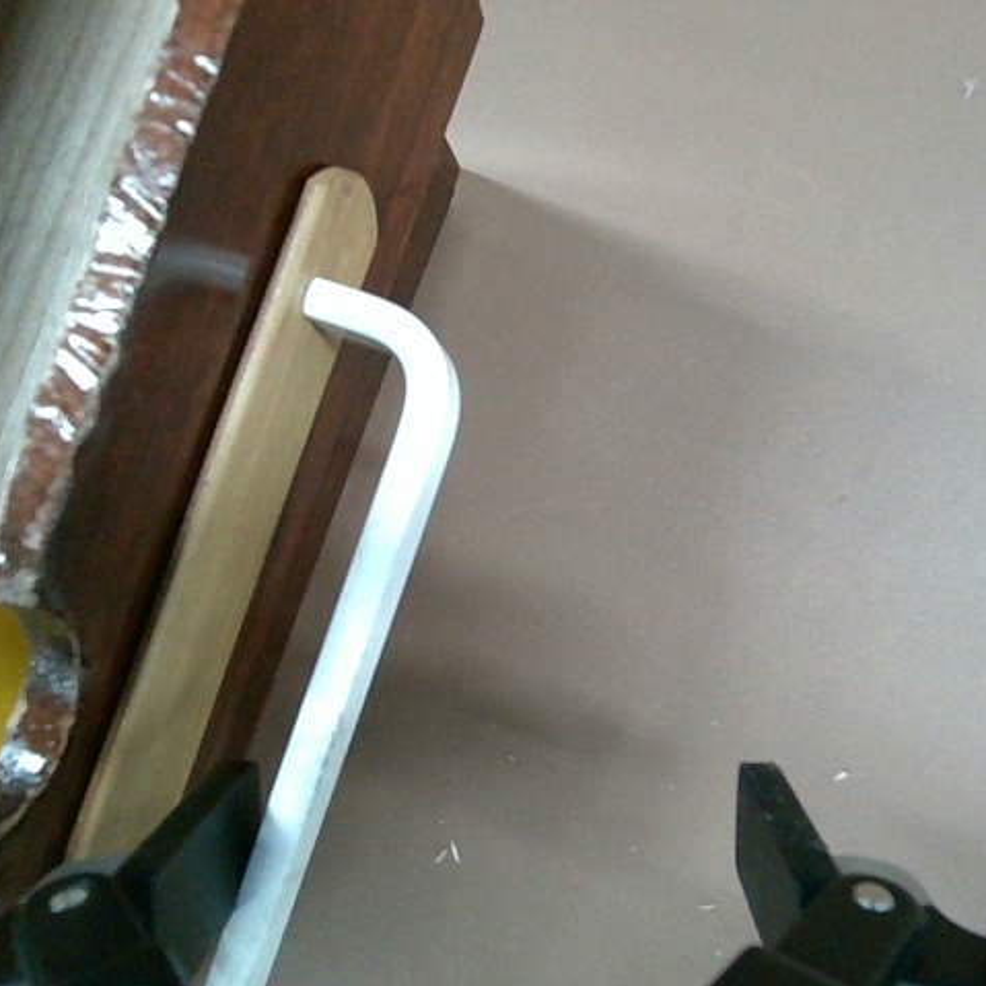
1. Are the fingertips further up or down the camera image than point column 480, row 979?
up
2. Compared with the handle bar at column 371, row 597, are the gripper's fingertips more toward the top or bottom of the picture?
bottom
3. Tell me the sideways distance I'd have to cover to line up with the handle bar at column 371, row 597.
0.020 m to the left
